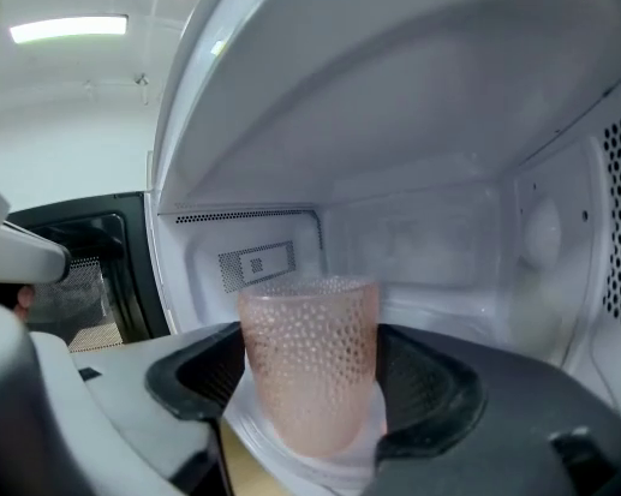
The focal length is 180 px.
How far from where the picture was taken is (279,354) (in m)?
0.07

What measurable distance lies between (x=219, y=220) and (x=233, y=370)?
0.595 feet

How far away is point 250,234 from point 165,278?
0.413ft

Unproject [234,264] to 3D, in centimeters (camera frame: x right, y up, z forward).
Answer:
(-10.4, -2.4, 24.1)

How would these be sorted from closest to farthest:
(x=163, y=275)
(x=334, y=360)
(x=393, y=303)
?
(x=334, y=360) < (x=163, y=275) < (x=393, y=303)

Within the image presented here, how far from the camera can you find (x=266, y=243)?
0.28 m

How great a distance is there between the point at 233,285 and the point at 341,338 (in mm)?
210

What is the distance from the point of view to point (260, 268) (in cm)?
27.4

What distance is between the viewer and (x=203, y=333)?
0.07 metres

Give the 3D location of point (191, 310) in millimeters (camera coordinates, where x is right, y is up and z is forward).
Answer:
(-131, -71, 177)

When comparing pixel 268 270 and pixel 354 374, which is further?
pixel 268 270

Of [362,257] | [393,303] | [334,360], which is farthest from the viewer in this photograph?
[362,257]

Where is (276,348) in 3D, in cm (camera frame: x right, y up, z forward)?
(-1.4, -4.2, 7.0)

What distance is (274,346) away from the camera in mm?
70

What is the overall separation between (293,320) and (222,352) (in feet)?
0.11

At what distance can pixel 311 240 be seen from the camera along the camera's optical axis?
1.090 feet

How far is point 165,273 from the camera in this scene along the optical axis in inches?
6.23

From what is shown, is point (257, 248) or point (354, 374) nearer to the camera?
point (354, 374)

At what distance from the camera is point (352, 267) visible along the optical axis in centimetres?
32.4

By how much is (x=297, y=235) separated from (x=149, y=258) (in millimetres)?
221

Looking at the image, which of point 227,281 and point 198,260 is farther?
point 227,281

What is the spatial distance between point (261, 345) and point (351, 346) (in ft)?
0.12

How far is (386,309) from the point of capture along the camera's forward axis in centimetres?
25.9
